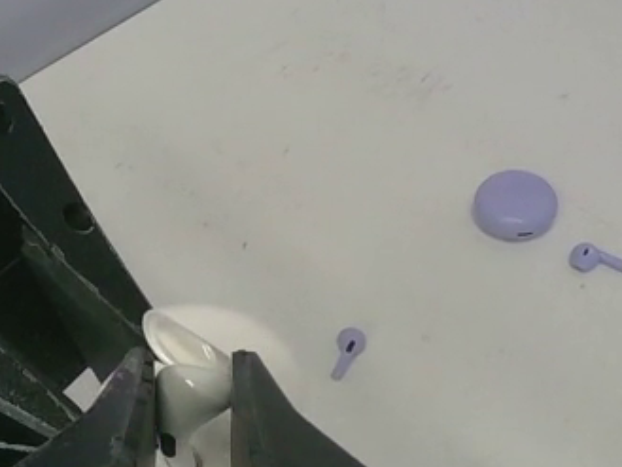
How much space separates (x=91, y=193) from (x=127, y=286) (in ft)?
1.207

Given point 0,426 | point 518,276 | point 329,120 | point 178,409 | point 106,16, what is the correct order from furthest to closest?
point 106,16
point 329,120
point 518,276
point 0,426
point 178,409

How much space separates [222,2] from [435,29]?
19.4cm

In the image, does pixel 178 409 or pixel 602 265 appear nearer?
pixel 178 409

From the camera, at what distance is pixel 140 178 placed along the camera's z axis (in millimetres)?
544

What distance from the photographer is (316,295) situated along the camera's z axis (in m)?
0.467

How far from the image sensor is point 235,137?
1.852 feet

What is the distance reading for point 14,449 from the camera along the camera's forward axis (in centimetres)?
18.6

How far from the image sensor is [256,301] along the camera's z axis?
0.466 metres

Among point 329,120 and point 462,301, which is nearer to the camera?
point 462,301

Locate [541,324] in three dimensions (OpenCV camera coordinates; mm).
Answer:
(131, 53, 444)

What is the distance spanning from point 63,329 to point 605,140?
0.425m

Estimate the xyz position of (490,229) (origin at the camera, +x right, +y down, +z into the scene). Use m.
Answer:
(0.111, -0.002, 0.484)

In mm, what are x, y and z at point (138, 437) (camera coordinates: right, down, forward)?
(-24, 28, 98)

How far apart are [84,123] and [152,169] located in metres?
0.086

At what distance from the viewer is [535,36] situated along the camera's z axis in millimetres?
610

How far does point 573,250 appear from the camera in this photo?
0.470 metres

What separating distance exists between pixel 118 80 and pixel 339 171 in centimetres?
22.1

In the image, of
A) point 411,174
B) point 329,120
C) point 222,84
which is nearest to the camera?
point 411,174

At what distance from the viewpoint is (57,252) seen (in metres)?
0.185

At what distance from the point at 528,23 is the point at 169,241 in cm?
33.8

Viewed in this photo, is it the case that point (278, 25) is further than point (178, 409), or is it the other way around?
point (278, 25)

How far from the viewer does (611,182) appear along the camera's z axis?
509mm
